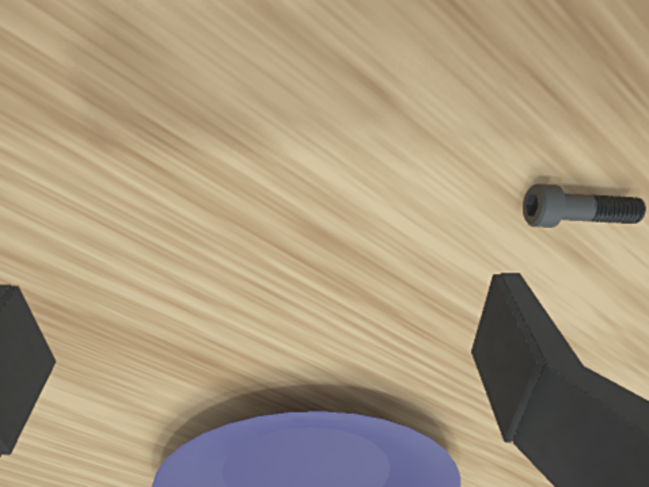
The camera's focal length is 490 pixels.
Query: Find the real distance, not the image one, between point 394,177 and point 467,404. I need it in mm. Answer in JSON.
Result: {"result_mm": 178}
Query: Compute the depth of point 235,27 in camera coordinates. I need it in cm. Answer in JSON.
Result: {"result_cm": 17.3}
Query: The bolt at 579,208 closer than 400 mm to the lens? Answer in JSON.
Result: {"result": true}
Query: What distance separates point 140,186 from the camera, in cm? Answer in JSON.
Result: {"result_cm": 20.8}
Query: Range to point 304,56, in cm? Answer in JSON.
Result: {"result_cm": 18.0}
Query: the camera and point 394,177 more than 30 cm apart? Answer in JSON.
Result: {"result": false}
